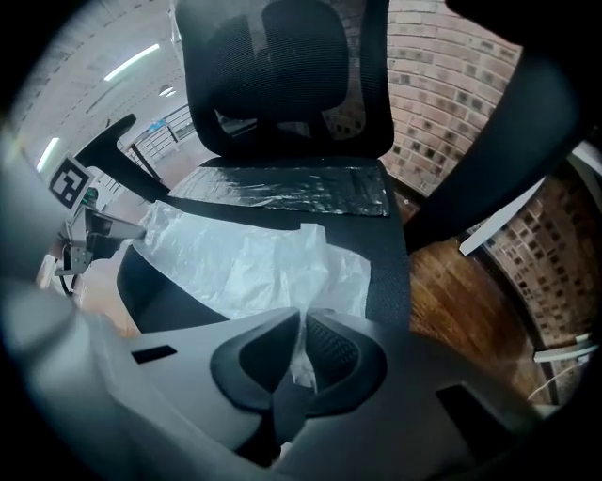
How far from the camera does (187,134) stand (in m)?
2.772

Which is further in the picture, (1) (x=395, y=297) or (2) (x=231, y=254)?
(2) (x=231, y=254)

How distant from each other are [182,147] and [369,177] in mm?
4400

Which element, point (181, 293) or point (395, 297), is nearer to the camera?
point (395, 297)

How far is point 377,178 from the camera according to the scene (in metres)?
0.194

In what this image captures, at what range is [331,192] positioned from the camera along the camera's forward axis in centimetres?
19.1

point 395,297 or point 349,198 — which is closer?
point 395,297

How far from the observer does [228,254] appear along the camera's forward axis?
0.149 metres

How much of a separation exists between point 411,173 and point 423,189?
112 mm

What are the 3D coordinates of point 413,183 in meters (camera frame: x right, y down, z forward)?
(0.638, -0.305, 0.656)

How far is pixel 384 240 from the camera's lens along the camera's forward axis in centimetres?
13.5

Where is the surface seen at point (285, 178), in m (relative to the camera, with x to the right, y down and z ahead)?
(-0.027, -0.101, 0.230)

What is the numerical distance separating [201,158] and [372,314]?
2654 millimetres

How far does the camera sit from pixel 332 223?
0.158m

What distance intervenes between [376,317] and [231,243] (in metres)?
0.160

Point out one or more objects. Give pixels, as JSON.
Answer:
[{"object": "mesh backrest", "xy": [281, 67]}]

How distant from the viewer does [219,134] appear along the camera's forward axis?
0.953 feet

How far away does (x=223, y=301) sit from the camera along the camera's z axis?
0.131 meters
